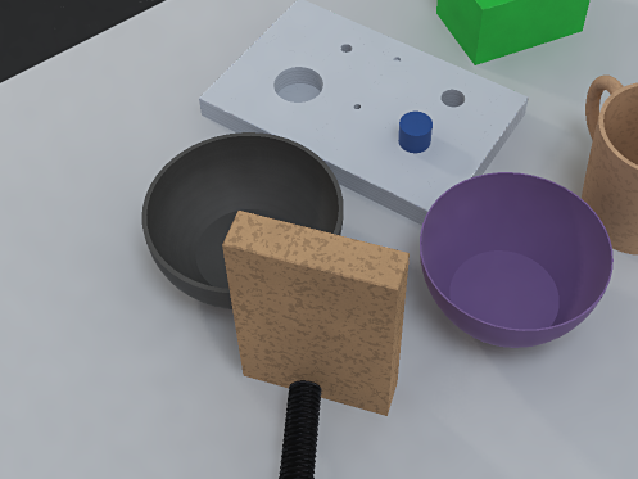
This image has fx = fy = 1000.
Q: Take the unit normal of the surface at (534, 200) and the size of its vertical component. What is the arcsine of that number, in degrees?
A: About 16 degrees
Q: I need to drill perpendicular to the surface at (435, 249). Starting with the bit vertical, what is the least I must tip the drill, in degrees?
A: About 65 degrees
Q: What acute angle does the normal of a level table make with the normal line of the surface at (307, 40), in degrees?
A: About 0 degrees
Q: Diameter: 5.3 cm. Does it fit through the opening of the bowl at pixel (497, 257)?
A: Yes
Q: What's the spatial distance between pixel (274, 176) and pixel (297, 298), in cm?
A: About 18.0 cm
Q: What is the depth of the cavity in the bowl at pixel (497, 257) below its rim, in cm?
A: About 5.5 cm
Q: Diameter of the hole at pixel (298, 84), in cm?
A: About 3.7 cm
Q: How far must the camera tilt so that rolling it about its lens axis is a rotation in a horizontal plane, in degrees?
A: About 35 degrees
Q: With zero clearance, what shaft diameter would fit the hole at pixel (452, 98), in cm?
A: About 1.8 cm
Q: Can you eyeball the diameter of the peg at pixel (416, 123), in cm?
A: About 2.3 cm
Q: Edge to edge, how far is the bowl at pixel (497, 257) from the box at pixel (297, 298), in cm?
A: About 3.5 cm
